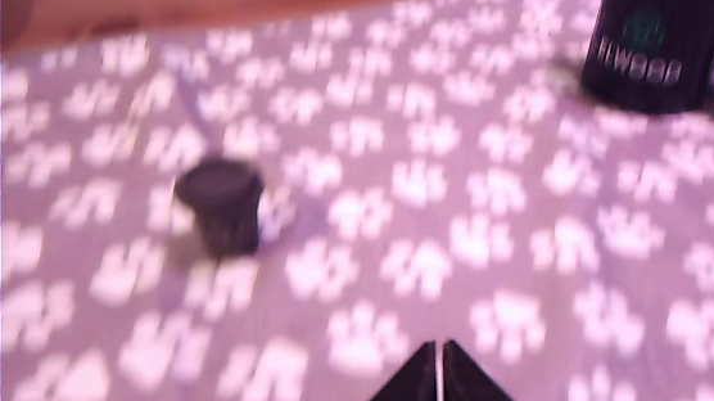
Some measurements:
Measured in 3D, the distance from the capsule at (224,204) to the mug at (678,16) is 262mm.
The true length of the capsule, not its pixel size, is 45mm.
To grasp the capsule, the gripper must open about 31mm.
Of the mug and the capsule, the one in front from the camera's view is the capsule.
